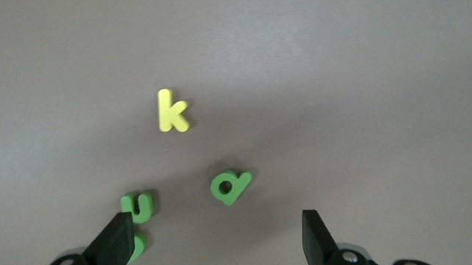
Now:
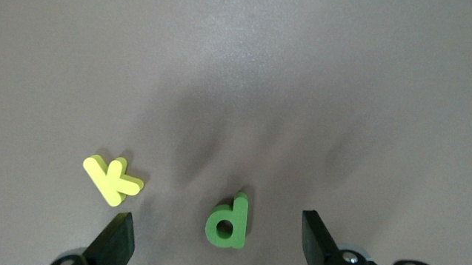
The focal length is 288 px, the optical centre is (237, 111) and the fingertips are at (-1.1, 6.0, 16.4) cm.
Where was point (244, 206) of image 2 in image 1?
[247, 180]
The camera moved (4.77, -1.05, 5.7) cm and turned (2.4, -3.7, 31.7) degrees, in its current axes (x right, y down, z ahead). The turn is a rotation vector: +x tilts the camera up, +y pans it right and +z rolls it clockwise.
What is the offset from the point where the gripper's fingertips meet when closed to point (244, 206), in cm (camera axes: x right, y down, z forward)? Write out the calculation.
Same point in image 1: (247, 180)
Lens distortion: small
Corrected for the turn = (247, 180) rotated by (-2.4, 3.7, -31.7) degrees = (304, 172)
Shift in x = 304 - 244 = 60 px
Pixels from centre = 304 - 237 = 67 px
Depth = (focal length * move right - pixels from centre * move ahead) / shift = (288 * 4.77 - 67 * 5.7) / 60 = (1373.76 - 381.9) / 60 = 991.86 / 60 = 16.5 cm
Right of the camera = (x - centre x) * depth / focal length = (244 - 237) * 16.5 / 288 = 0.4 cm
Down from the camera = (y - centre y) * depth / focal length = (206 - 111) * 16.5 / 288 = 5.4 cm
From the fingertips = (right, down, depth) - fingertips = (0.4, 5.4, 16.5) - (-1.1, 6.0, 16.4) = (1.5, -0.6, 0.1) cm
If I closed now, would that point be between the fingertips? yes
